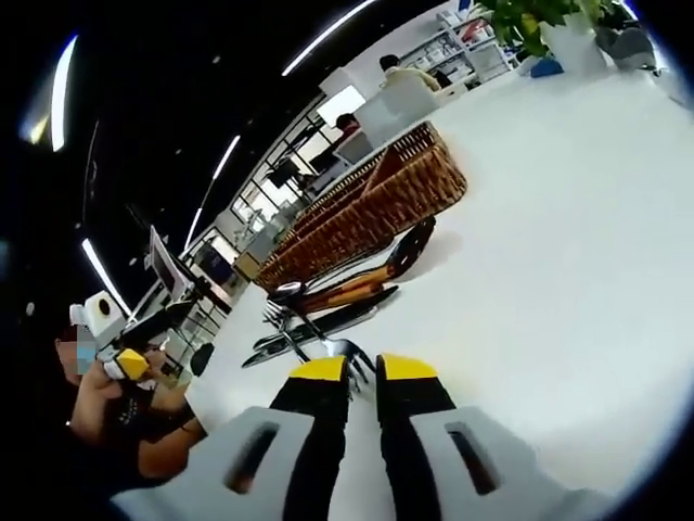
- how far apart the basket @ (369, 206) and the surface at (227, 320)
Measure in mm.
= 594
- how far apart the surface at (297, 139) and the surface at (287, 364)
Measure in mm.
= 5754
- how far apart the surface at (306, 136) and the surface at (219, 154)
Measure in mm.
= 2135
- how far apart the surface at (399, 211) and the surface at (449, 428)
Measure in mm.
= 191
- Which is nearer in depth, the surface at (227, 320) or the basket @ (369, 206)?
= basket @ (369, 206)
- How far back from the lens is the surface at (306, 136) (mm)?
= 4919
